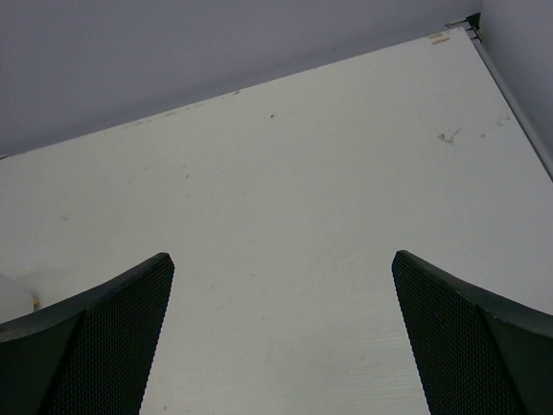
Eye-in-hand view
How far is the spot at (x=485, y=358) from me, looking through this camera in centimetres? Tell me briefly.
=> Maybe 7.9 cm.
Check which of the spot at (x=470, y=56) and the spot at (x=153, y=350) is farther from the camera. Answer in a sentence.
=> The spot at (x=470, y=56), it's more distant.
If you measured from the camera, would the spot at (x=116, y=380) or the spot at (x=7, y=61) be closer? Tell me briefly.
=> The spot at (x=116, y=380).
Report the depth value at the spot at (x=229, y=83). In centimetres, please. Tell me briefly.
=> 80.2 cm, roughly.
